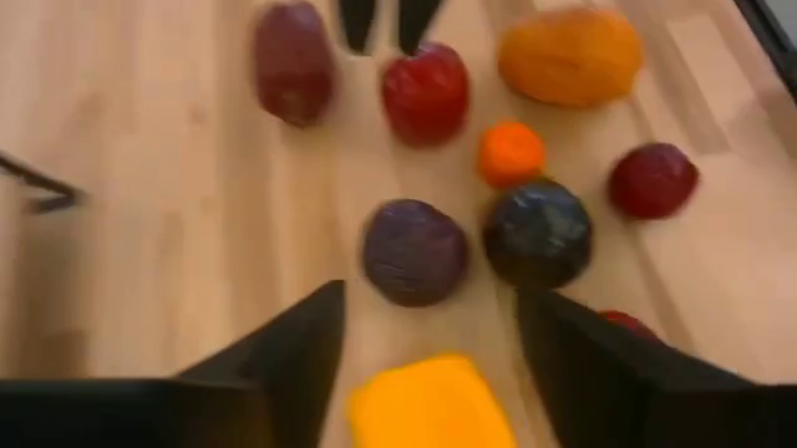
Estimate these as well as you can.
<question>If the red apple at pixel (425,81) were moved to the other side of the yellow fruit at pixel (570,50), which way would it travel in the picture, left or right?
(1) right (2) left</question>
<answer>1</answer>
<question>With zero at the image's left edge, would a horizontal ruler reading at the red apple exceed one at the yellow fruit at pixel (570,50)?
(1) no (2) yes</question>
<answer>1</answer>
